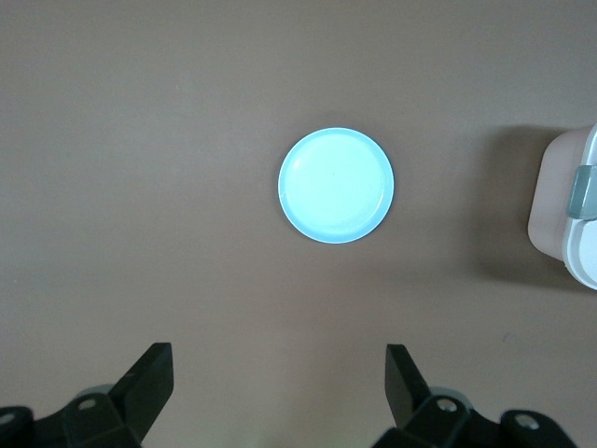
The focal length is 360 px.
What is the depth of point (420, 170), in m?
0.590
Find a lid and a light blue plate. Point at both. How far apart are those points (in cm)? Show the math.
Lid: pixel (579, 251), depth ≈ 44.4 cm
Light blue plate: pixel (337, 177), depth ≈ 59.5 cm
Difference in the image plane ≈ 30.7 cm
Depth difference = 59.5 - 44.4 = 15.1 cm
Total distance = √(difference in the image plane² + depth difference²) = √(30.7² + 15.1²) = 34.2 cm
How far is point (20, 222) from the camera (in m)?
0.641
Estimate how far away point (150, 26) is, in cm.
58.1
